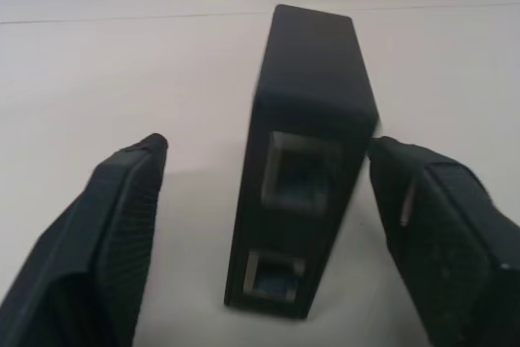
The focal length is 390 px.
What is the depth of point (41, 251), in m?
0.061
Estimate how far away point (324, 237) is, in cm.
7.5
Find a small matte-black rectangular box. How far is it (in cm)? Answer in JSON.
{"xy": [313, 122], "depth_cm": 6.7}
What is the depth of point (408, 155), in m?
0.082
